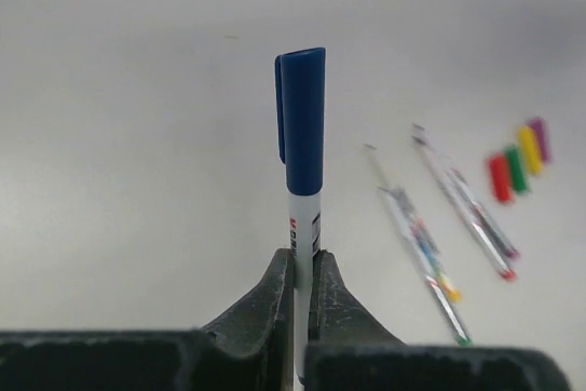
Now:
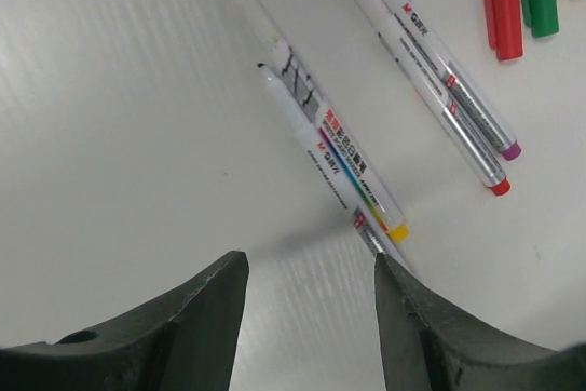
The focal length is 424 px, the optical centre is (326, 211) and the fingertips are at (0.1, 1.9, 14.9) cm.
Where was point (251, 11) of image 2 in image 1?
[381, 162]
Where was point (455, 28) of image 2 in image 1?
[476, 183]
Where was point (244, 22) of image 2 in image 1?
[375, 166]
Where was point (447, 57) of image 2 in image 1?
[473, 197]
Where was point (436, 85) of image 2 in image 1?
[470, 211]
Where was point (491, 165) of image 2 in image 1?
[502, 261]
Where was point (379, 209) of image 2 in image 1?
[444, 277]
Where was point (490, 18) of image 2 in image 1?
[493, 181]
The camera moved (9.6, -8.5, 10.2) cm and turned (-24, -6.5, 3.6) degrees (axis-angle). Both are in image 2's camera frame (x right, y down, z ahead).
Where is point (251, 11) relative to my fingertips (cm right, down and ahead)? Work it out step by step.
Same point in image 1: (381, 162)
Lens distortion: small
Corrected for the turn = (381, 162) rotated by (24, 6.5, -3.6) degrees = (434, -50)
Shift in x = 434 - 251 = 183 px
Pixels from centre = 434 - 326 = 108 px
Depth = (focal length · move right - pixels from centre · move ahead) / shift = (424 · 9.6 - 108 · 10.2) / 183 = (4070.4 - 1101.6) / 183 = 2968.8 / 183 = 16.2 cm
Right of the camera = (x - centre x) · depth / focal length = (251 - 326) · 16.2 / 424 = -2.9 cm
Down from the camera = (y - centre y) · depth / focal length = (11 - 211) · 16.2 / 424 = -7.6 cm
Offset = (right, down, depth) - fingertips = (-2.9, -7.6, 16.2) - (0.1, 1.9, 14.9) = (-3.0, -9.5, 1.3) cm
Would the fingertips close on that exact spot? no
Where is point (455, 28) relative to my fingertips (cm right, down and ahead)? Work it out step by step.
Same point in image 1: (476, 183)
Lens distortion: small
Corrected for the turn = (476, 183) rotated by (24, 6.5, -3.6) degrees = (550, -33)
Shift in x = 550 - 455 = 95 px
Pixels from centre = 550 - 326 = 224 px
Depth = (focal length · move right - pixels from centre · move ahead) / shift = (424 · 9.6 - 224 · 10.2) / 95 = (4070.4 - 2284.8) / 95 = 1785.6 / 95 = 18.8 cm
Right of the camera = (x - centre x) · depth / focal length = (455 - 326) · 18.8 / 424 = 5.7 cm
Down from the camera = (y - centre y) · depth / focal length = (28 - 211) · 18.8 / 424 = -8.1 cm
Offset = (right, down, depth) - fingertips = (5.7, -8.1, 18.8) - (0.1, 1.9, 14.9) = (5.6, -10.0, 3.9) cm
Would the fingertips close on that exact spot? no
